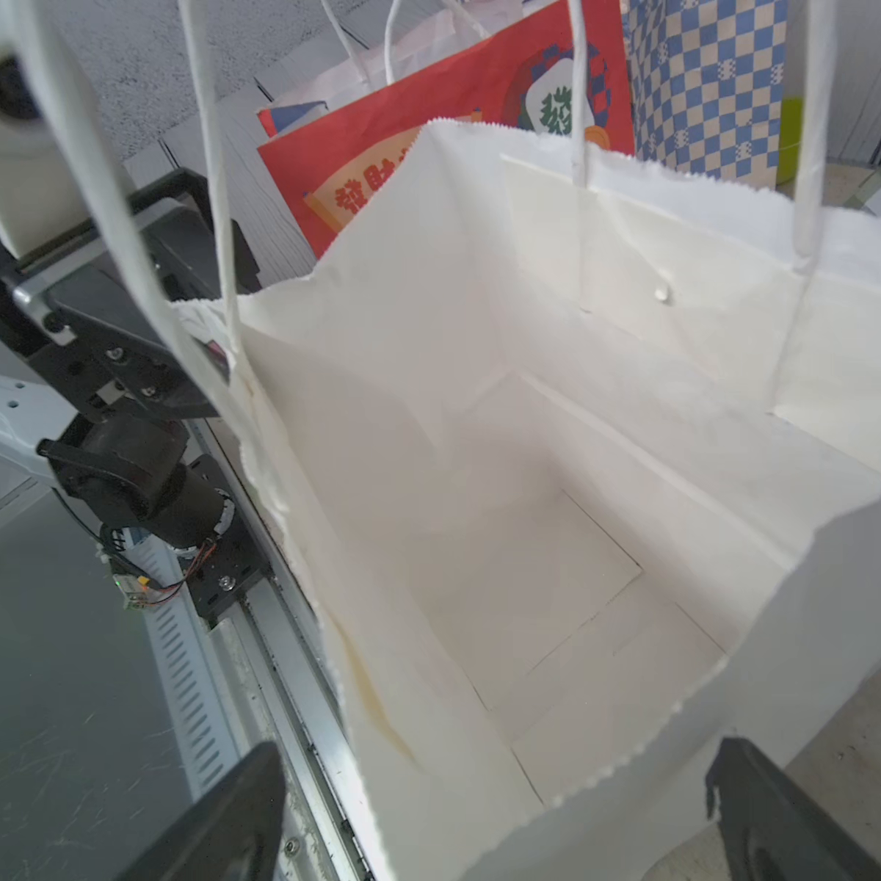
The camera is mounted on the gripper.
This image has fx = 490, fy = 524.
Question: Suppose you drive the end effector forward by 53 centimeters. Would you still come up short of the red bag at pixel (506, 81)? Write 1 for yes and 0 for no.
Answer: 0

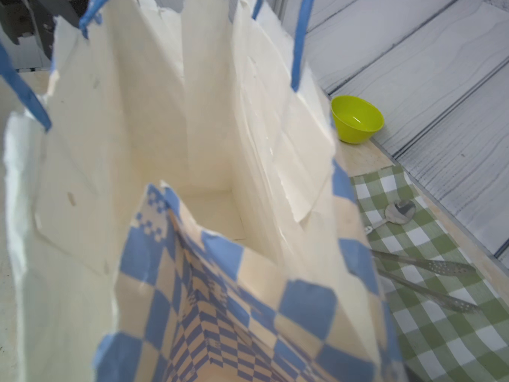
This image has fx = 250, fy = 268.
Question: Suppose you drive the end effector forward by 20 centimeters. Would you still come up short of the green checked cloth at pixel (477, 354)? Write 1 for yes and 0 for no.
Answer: 0

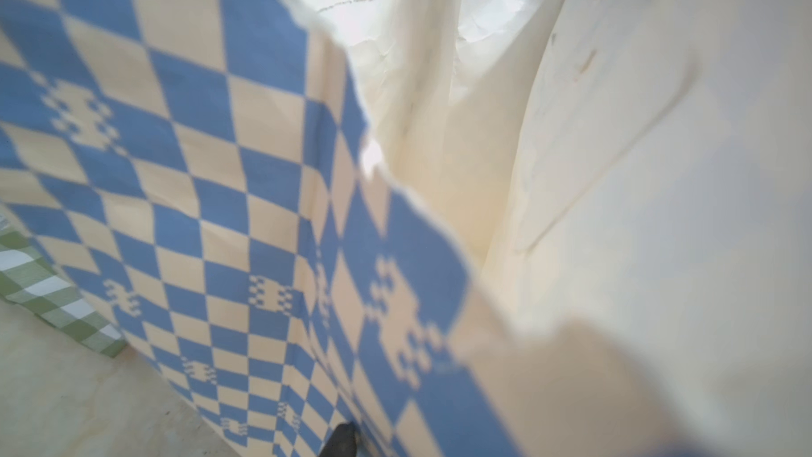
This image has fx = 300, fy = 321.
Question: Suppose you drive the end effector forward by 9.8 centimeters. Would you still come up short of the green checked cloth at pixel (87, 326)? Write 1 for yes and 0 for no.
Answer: 1

